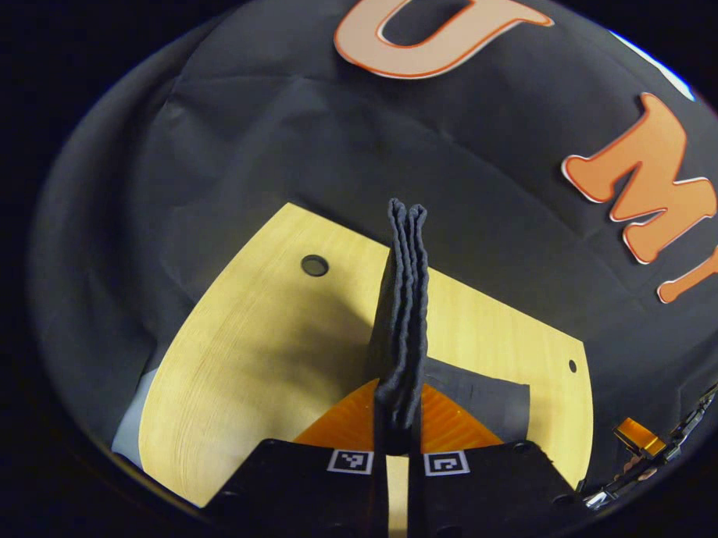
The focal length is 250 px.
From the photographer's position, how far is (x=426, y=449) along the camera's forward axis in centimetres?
6.7

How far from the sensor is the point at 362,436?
3.10 inches

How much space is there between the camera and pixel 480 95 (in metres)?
0.150

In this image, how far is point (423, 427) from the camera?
0.084 m

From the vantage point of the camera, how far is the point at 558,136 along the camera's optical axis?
0.480 feet

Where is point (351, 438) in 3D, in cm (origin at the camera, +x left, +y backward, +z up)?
(0.6, -7.8, -7.5)

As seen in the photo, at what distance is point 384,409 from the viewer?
0.336ft

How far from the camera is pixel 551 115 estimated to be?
13.0cm

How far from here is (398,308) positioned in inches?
4.87

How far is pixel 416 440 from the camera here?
0.075m

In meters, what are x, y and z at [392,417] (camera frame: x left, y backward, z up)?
(-0.013, -0.098, -0.079)

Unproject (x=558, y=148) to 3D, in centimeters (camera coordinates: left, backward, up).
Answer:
(-18.7, -15.9, 14.0)
